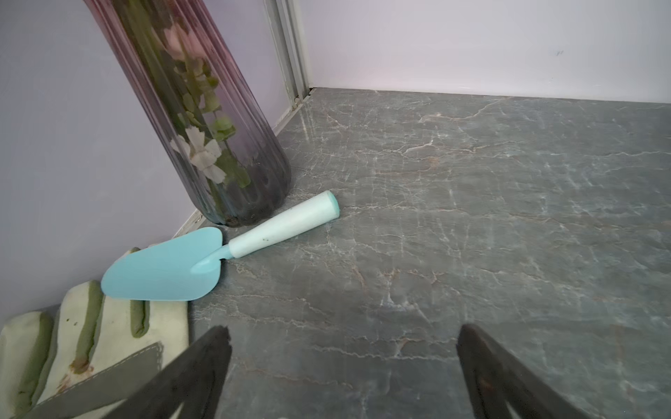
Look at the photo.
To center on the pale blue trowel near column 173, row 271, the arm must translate left.
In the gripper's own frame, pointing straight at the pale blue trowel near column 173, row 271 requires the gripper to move down.
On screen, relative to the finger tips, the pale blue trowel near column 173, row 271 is higher.
